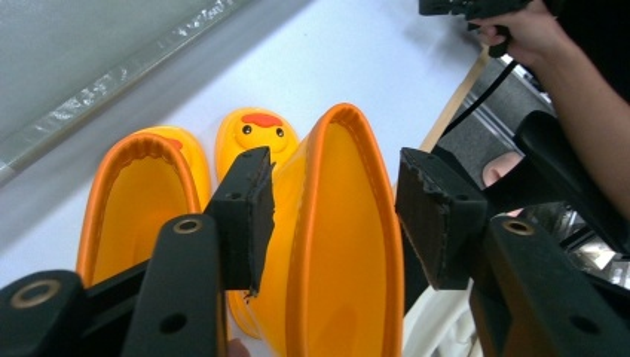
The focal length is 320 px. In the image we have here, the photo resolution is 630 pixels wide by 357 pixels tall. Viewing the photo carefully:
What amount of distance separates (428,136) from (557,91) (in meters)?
0.209

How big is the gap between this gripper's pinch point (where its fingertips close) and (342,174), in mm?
69

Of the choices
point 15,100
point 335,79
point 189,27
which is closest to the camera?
point 15,100

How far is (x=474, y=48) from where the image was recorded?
502 mm

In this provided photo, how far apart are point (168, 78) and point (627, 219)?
2.161 ft

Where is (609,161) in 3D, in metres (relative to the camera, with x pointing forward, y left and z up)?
(0.453, -0.418, 0.025)

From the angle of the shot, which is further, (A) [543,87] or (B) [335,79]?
(A) [543,87]

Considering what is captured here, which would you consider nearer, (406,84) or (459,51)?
(406,84)

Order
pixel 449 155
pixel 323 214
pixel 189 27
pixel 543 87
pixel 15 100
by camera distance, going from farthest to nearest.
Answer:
1. pixel 449 155
2. pixel 543 87
3. pixel 189 27
4. pixel 15 100
5. pixel 323 214

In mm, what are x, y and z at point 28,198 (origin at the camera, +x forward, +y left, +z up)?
(259, 232, -16)

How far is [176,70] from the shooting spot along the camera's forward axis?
0.329 m

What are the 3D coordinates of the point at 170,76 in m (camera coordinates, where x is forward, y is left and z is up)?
(0.325, 0.147, 0.103)

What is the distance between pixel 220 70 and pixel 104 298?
318 millimetres

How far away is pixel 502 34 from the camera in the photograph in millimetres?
445

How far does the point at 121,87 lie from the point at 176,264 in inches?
12.05

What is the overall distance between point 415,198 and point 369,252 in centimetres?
8.9

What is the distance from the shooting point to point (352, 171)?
0.589 ft

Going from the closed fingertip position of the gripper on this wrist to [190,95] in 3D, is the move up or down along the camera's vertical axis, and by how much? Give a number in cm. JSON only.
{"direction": "up", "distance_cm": 9.2}

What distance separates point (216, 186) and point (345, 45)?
0.804 feet

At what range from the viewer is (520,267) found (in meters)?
0.062

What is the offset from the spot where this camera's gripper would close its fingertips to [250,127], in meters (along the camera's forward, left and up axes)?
(0.189, 0.070, 0.056)

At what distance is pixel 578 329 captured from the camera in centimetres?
4.9

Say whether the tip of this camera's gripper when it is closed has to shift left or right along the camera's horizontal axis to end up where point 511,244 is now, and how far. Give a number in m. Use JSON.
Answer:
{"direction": "right", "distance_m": 0.032}

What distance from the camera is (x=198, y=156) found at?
28.3 cm

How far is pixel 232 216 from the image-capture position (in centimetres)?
8.2

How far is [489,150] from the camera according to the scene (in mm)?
1390

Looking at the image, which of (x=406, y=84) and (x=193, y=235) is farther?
(x=406, y=84)
